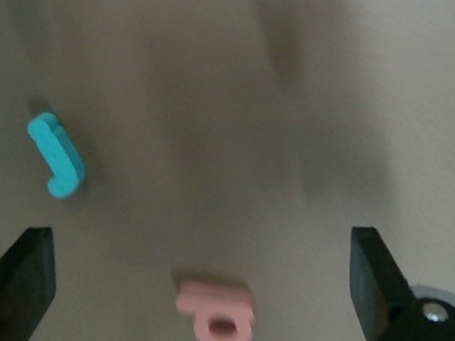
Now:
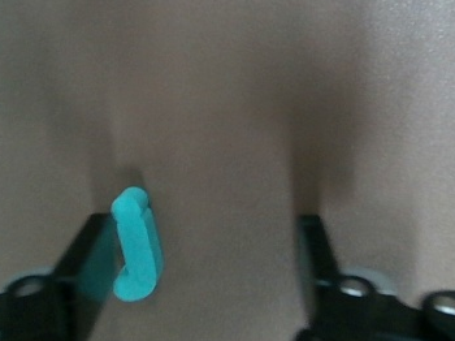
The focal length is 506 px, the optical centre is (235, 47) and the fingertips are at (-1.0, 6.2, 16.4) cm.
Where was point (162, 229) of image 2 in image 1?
[75, 137]
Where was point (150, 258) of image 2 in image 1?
[69, 162]
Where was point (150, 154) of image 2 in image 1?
[51, 82]
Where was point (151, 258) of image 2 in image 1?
[70, 162]
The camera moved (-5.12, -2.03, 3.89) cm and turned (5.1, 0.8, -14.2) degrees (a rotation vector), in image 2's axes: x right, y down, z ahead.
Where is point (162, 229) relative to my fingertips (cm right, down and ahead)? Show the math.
In image 1: (75, 137)
Lens distortion: small
Without the rotation = (75, 137) rotated by (-5.1, -0.8, 14.2) degrees = (41, 140)
Disparity in x = 41 - 162 = -121 px
Pixels from centre = 41 - 235 = -194 px
Depth = (focal length * move right - pixels from centre * move ahead) / disparity = (506 * (-5.12) - (-194) * 3.89) / (-121) = (-2590.72 - (-754.66)) / (-121) = -1836.06 / (-121) = 15.2 cm
Right of the camera = (x - centre x) * depth / focal length = (162 - 235) * 15.2 / 506 = -2.2 cm
Down from the camera = (y - centre y) * depth / focal length = (229 - 47) * 15.2 / 506 = 5.5 cm
Offset = (right, down, depth) - fingertips = (-2.2, 5.5, 15.2) - (-1.0, 6.2, 16.4) = (-1.2, -0.7, -1.2) cm
Is that point where the fingertips would close? yes
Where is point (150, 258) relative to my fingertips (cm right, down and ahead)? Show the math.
In image 1: (69, 162)
Lens distortion: small
Without the rotation = (69, 162) rotated by (-5.1, -0.8, 14.2) degrees = (28, 164)
Disparity in x = 28 - 150 = -122 px
Pixels from centre = 28 - 235 = -207 px
Depth = (focal length * move right - pixels from centre * move ahead) / disparity = (506 * (-5.12) - (-207) * 3.89) / (-122) = (-2590.72 - (-805.23)) / (-122) = -1785.49 / (-122) = 14.6 cm
Right of the camera = (x - centre x) * depth / focal length = (150 - 235) * 14.6 / 506 = -2.5 cm
Down from the camera = (y - centre y) * depth / focal length = (258 - 47) * 14.6 / 506 = 6.1 cm
Offset = (right, down, depth) - fingertips = (-2.5, 6.1, 14.6) - (-1.0, 6.2, 16.4) = (-1.5, -0.1, -1.8) cm
Is that point where the fingertips would close? yes
